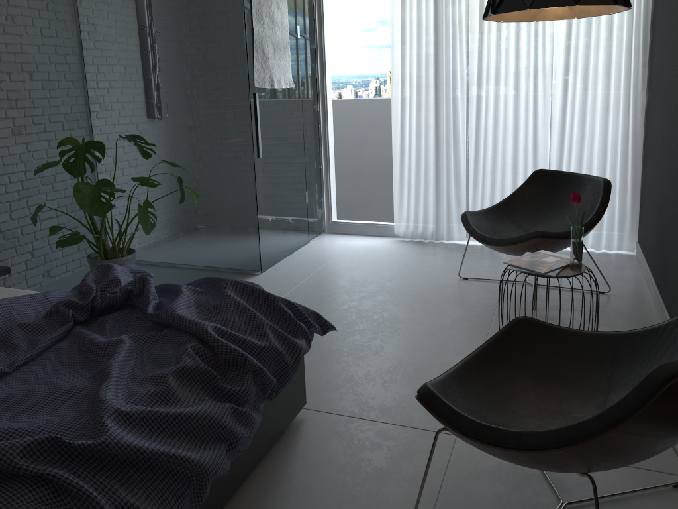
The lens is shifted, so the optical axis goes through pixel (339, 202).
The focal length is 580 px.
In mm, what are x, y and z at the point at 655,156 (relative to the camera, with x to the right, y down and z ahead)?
(1945, -283, 3591)

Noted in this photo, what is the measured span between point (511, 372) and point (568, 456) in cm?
63

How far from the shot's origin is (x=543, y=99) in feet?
14.2

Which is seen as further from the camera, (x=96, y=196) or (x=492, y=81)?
(x=492, y=81)

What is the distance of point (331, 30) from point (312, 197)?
4.63ft

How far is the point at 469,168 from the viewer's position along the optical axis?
464cm

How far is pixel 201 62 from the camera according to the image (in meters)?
4.01

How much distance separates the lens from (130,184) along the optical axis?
4440 mm

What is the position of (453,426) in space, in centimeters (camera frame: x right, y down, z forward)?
(30, 59, 154)

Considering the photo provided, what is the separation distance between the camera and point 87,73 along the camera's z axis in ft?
14.4

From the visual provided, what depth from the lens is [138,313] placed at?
209 centimetres

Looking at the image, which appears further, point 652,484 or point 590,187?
point 590,187

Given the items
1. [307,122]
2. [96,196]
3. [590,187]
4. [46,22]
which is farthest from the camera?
[307,122]

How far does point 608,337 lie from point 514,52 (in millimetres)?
2900

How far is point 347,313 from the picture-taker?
134 inches

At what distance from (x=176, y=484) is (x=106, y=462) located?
18 cm

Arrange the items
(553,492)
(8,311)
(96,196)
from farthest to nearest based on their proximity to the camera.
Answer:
(96,196)
(8,311)
(553,492)

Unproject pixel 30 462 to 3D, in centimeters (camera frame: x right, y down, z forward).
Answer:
(-64, 54, 122)

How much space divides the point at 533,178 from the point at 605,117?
29.2 inches

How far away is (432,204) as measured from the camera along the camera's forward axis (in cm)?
482

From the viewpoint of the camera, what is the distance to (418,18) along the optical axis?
14.7 ft

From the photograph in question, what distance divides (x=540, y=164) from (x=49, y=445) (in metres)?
3.93

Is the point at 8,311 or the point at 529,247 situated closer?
the point at 8,311
